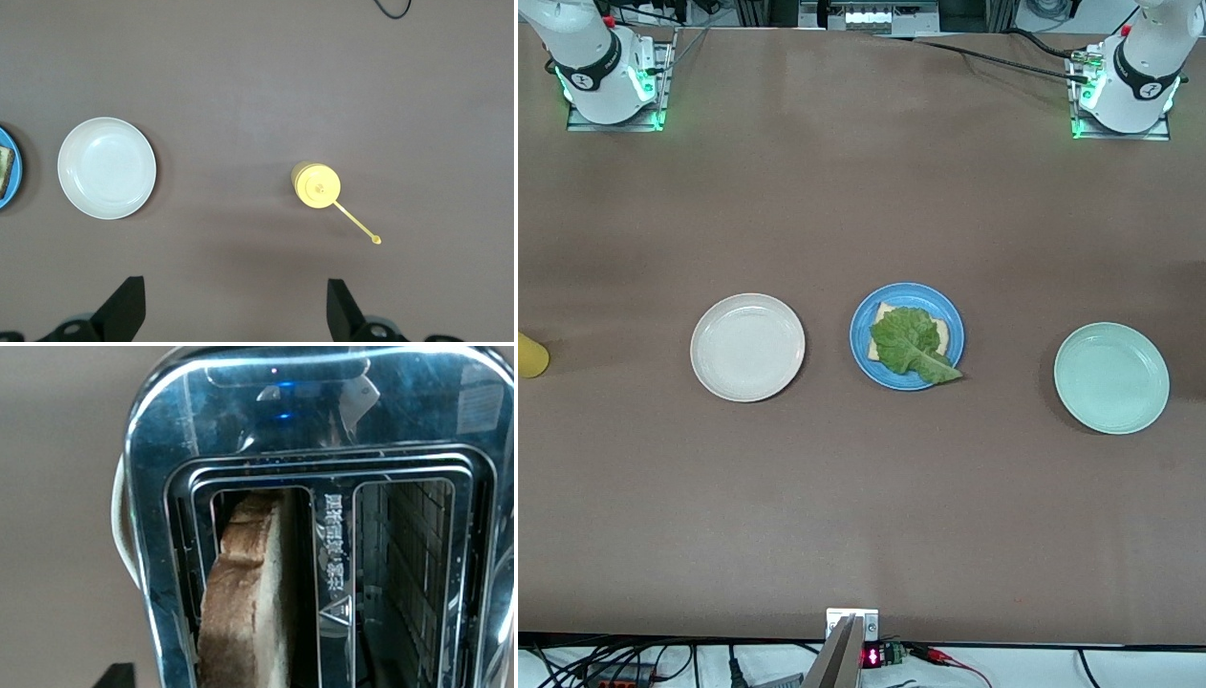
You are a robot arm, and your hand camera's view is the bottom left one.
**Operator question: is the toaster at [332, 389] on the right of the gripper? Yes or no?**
Yes

